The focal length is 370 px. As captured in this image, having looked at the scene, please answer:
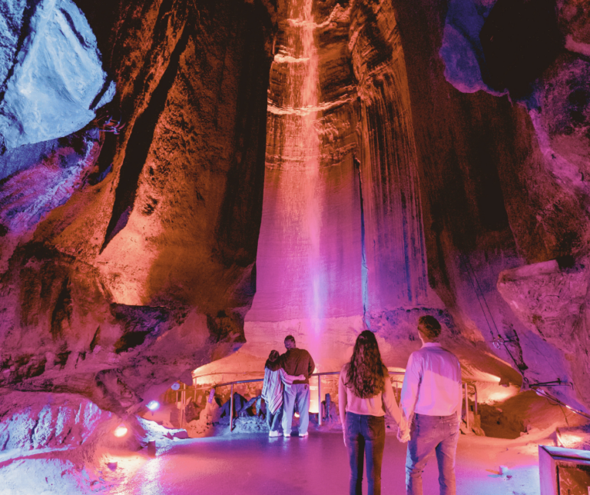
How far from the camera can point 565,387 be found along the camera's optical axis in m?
4.67

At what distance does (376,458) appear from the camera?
2.87 metres

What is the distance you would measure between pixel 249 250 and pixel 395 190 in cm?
503

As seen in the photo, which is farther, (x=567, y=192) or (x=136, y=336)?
(x=136, y=336)

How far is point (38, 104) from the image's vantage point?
254 cm

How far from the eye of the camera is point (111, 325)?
15.5 ft

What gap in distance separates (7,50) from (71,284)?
2.63 m

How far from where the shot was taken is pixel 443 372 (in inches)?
113

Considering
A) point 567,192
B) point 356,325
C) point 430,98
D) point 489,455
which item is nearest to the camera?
point 567,192

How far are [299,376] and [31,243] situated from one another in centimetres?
421

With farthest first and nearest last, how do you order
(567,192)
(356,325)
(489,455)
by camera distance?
1. (356,325)
2. (489,455)
3. (567,192)

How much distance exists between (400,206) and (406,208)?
234 mm

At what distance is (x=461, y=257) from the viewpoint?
600 centimetres

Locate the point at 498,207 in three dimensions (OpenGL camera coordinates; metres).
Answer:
(2.94, 0.57, -5.28)

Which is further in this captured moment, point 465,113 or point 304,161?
point 304,161

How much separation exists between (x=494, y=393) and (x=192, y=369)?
6.74 m

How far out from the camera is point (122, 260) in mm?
4984

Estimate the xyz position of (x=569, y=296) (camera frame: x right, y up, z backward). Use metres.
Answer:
(2.70, -0.48, -3.60)

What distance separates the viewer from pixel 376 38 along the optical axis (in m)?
10.5

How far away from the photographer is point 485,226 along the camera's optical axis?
5.43 meters

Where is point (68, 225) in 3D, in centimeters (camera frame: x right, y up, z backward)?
(-241, 23, -391)

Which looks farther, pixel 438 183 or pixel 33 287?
pixel 438 183

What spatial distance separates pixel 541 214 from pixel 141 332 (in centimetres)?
520
